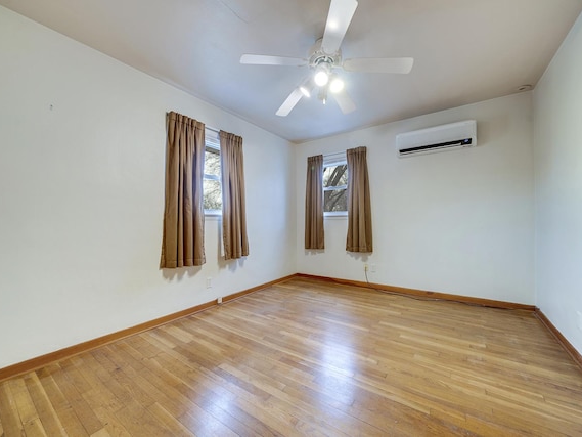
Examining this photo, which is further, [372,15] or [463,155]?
[463,155]

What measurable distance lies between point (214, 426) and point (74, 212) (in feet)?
6.42

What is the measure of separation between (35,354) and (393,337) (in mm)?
2883

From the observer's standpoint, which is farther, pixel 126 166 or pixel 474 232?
pixel 474 232

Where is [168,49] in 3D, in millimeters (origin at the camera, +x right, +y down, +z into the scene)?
(-1078, -1486, 2075)

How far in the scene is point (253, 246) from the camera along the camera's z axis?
12.0 feet

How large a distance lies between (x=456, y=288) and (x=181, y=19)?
4.10 meters

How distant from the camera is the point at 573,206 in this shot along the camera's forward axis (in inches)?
71.4

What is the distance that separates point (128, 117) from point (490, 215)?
14.0 ft

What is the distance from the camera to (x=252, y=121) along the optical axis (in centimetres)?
357

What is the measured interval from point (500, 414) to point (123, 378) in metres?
2.35

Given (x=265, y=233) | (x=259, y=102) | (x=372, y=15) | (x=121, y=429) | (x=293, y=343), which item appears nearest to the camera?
(x=121, y=429)

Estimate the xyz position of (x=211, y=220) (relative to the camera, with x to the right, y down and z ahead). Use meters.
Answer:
(-1.04, 0.03, 3.08)

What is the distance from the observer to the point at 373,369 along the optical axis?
167 cm

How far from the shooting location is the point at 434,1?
5.09 feet

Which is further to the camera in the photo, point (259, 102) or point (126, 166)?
point (259, 102)

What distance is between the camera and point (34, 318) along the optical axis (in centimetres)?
179

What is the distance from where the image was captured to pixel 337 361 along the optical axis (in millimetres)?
1782

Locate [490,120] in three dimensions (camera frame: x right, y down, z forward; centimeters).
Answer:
(251, -123, 286)

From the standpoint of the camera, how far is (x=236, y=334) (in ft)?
7.44

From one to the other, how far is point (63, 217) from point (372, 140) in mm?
3849

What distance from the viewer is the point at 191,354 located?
1929 mm

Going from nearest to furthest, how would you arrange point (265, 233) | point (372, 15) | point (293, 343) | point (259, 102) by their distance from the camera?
point (372, 15) < point (293, 343) < point (259, 102) < point (265, 233)
